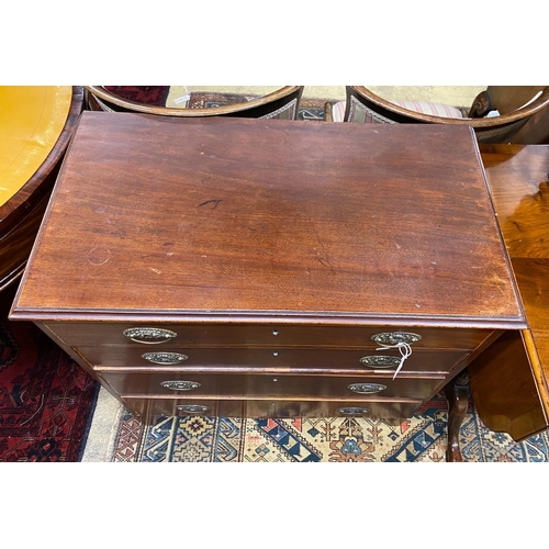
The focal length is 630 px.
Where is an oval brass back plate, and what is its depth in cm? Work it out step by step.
Location: (395, 337)
Opposite edges: (372, 338), (421, 337)
Span in the image = sqrt((421 - 372)^2 + (338 - 337)^2) = 49 px
Physical span: about 9.2 cm
Distance from the camera = focal length * physical span / span in the image = 630 * 9.2 / 49 = 118.3 cm
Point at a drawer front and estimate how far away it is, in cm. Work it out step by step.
Location: (257, 336)
Opposite edges: (46, 326), (484, 336)
Span in the image = sqrt((484 - 46)^2 + (336 - 326)^2) = 438 px
Physical span: about 83.2 cm
Distance from the camera = focal length * physical span / span in the image = 630 * 83.2 / 438 = 119.7 cm
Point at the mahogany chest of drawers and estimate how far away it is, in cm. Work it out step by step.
Location: (270, 266)
Opposite edges: (33, 257), (512, 275)
Span in the image = sqrt((512 - 33)^2 + (275 - 257)^2) = 479 px
Physical span: about 94.2 cm
Distance from the camera = focal length * physical span / span in the image = 630 * 94.2 / 479 = 123.9 cm
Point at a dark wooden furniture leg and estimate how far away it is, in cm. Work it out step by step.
Location: (455, 417)
Opposite edges: (454, 460), (457, 380)
Span in the image = sqrt((457 - 454)^2 + (460 - 380)^2) = 80 px
Physical span: about 22.2 cm
Distance from the camera = focal length * physical span / span in the image = 630 * 22.2 / 80 = 174.8 cm
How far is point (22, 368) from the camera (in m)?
1.88
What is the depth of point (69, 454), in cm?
175.6
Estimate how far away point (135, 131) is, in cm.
134.4
